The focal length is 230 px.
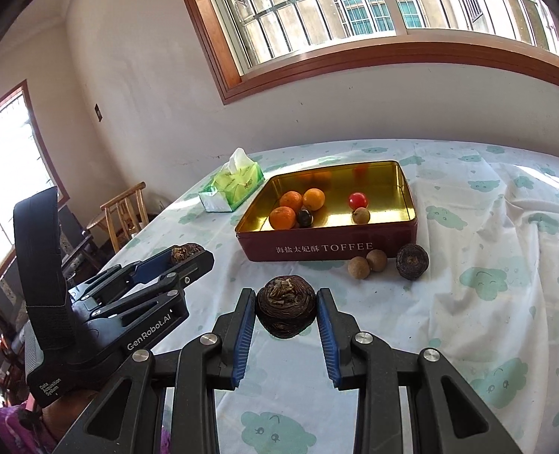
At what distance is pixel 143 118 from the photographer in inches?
51.85

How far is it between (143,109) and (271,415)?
1756mm

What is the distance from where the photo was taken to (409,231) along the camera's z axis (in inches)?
8.79

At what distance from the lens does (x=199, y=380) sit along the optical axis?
0.053 meters

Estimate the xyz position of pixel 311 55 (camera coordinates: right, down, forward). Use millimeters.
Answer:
(107, -609, 644)

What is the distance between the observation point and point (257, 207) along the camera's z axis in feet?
1.248

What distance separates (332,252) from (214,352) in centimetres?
22.3

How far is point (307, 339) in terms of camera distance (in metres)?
0.205

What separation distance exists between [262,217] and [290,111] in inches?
22.89

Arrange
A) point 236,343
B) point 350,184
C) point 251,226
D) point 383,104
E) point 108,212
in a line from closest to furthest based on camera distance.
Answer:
point 236,343
point 251,226
point 350,184
point 383,104
point 108,212

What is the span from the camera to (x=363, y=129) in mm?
692

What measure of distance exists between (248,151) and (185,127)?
0.467 m

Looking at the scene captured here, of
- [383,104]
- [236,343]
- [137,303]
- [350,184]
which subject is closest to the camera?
[236,343]

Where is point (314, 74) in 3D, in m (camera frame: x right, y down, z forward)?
(0.114, -0.512, 0.642)

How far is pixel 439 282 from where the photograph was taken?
0.195 metres

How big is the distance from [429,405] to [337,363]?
0.112 ft

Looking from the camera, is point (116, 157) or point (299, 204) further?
point (116, 157)

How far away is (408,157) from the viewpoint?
1.464 ft

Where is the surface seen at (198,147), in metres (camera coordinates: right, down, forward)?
(-0.462, -0.456, 1.202)

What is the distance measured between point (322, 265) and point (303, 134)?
68.4 centimetres

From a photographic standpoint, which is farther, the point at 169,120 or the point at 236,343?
the point at 169,120

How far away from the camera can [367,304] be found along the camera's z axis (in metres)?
0.212

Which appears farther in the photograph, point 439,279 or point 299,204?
point 299,204
